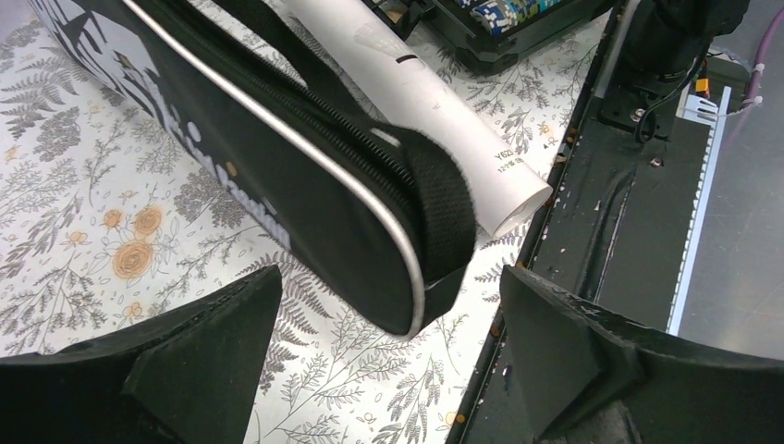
Operator: Please indicate whether the gripper jaws are to the right or left of the zipper at (324, 120) in the image.
Robot: Right.
Operator: Is the bag at (352, 189) within 2 in of the gripper's fingertips, taking the shortest straight path? Answer yes or no.
Robot: Yes.
Operator: To reach the zipper at (324, 120) in this image, which way should the bag at (352, 189) go vertically?
Robot: Up.
Operator: Determine whether a 1.1 in forward translation of the gripper leaves the fingertips short of the point level with the zipper at (324, 120). Answer yes or no.
Robot: Yes.
